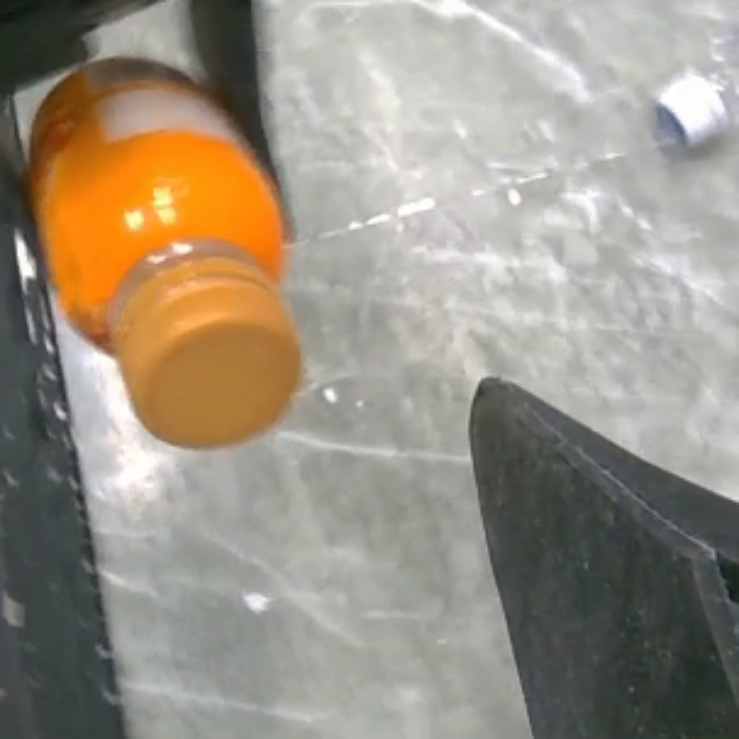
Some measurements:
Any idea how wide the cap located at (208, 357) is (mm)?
Around 38 mm, I'd say.
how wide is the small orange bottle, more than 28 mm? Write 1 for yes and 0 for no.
1
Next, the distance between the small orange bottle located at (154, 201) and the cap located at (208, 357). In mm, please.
About 43 mm, straight-line.
